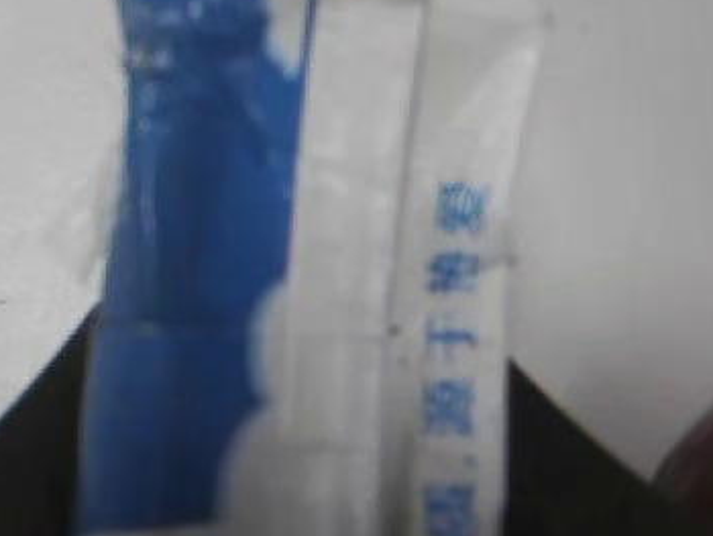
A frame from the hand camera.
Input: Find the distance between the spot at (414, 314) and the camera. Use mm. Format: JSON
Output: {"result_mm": 79}
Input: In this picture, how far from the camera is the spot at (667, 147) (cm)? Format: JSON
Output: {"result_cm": 15.5}
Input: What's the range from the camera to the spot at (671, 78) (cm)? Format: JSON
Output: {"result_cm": 15.6}
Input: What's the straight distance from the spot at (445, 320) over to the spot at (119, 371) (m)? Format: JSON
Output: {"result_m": 0.026}
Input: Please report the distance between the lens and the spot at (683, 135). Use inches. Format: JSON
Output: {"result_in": 6.1}
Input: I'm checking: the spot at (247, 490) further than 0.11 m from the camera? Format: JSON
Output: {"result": false}
